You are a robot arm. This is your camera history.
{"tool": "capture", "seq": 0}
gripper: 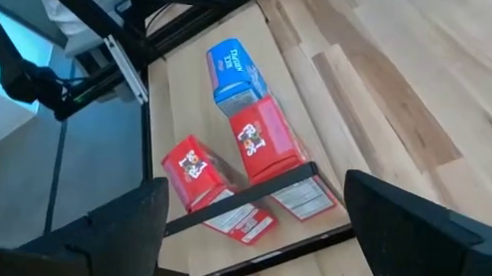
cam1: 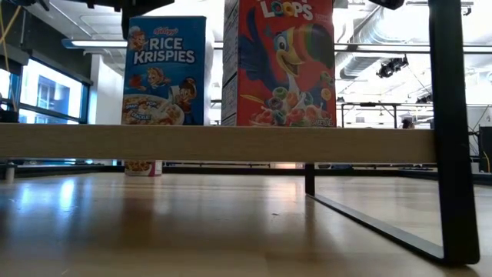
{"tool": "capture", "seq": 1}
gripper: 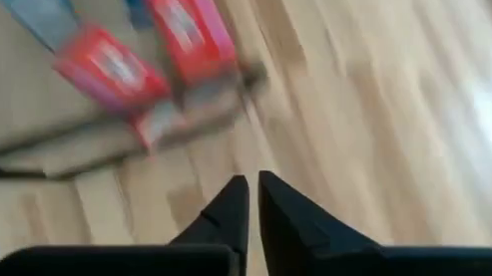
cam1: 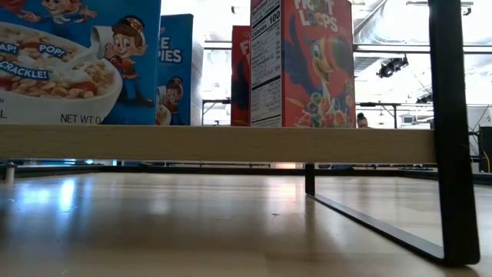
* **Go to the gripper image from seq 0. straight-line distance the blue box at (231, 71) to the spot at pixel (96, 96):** 57.2 centimetres
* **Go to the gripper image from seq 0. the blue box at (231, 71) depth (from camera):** 31.1 centimetres
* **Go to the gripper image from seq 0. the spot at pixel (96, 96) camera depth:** 76.1 centimetres
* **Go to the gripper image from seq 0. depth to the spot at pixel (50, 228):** 195.1 centimetres
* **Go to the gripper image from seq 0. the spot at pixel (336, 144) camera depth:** 42.0 centimetres
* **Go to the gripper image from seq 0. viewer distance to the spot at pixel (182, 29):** 68.5 centimetres
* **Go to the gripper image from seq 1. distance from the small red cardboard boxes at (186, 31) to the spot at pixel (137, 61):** 4.1 centimetres
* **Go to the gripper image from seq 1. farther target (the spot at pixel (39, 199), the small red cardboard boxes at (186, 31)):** the spot at pixel (39, 199)
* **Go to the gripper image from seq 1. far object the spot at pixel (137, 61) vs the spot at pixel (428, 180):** the spot at pixel (428, 180)
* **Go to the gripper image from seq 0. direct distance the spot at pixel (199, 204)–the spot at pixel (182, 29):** 52.1 centimetres
